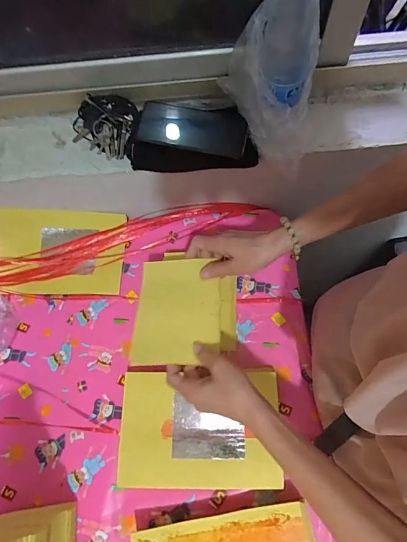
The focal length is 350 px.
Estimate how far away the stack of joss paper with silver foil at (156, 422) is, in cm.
52.6
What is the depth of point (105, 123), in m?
0.529
